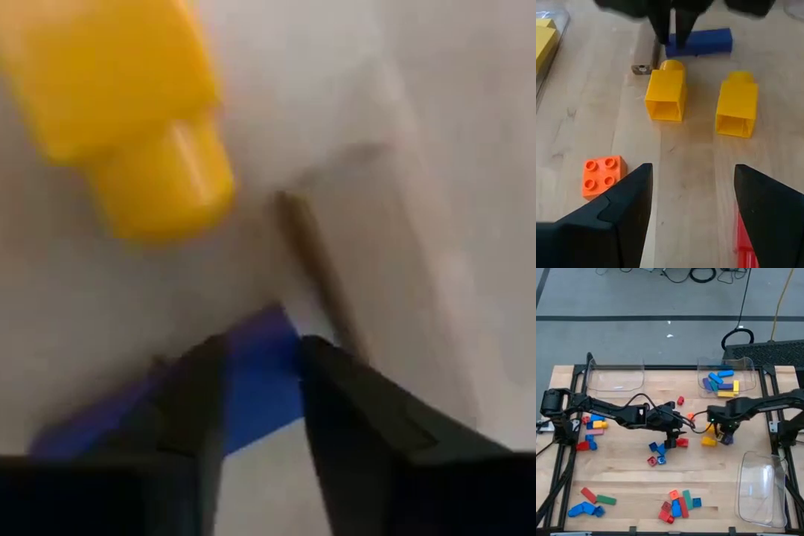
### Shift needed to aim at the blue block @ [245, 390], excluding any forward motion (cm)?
0.4cm to the left, 0.8cm down.

